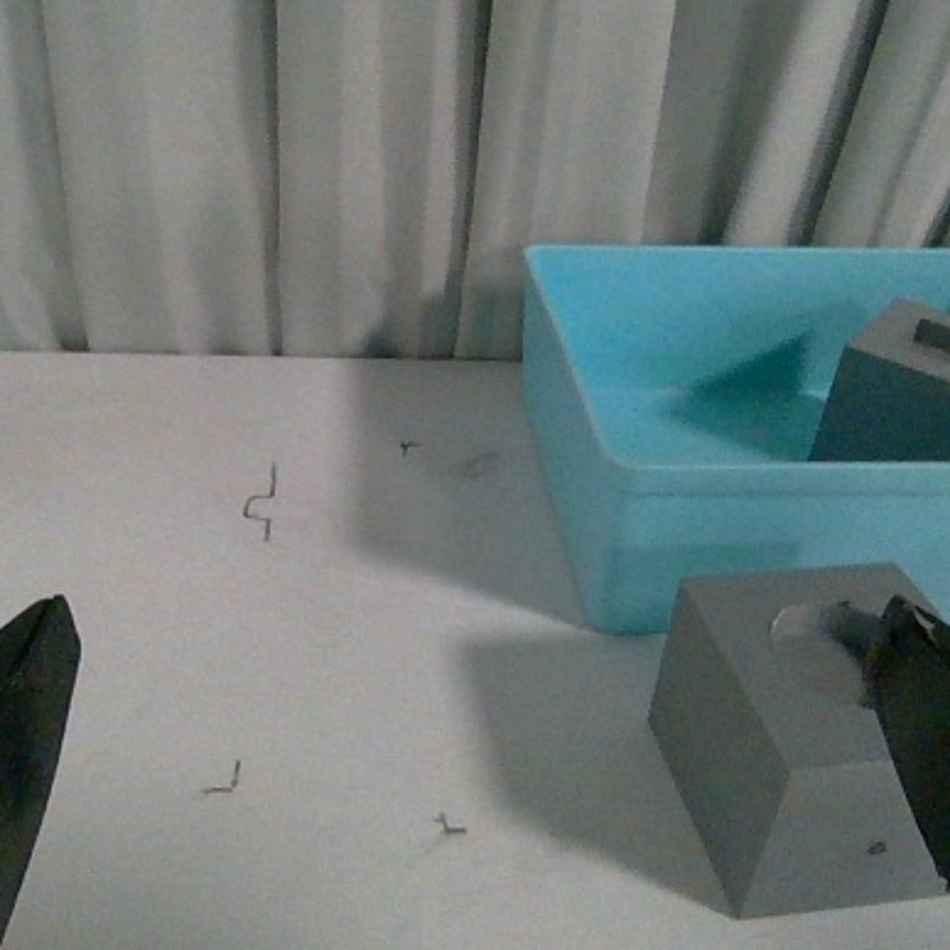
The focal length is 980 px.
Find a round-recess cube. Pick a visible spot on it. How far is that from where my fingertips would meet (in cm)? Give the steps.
Where the fingertips would meet: pixel (451, 608), depth ≈ 10.2 cm
Round-recess cube: pixel (801, 764), depth ≈ 29.9 cm
Forward = object depth - fingertip depth = 29.9 - 10.2 = 19.7 cm
Right of the fingertips ≈ 12.5 cm
Down from the fingertips ≈ 9.0 cm
Straight-line distance = sqrt(forward^2 + right^2 + down^2) = sqrt(19.7^2 + 12.5^2 + 9.0^2) = 25.0 cm
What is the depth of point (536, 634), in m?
0.46
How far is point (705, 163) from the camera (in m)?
0.61
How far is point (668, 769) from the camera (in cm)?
39.4
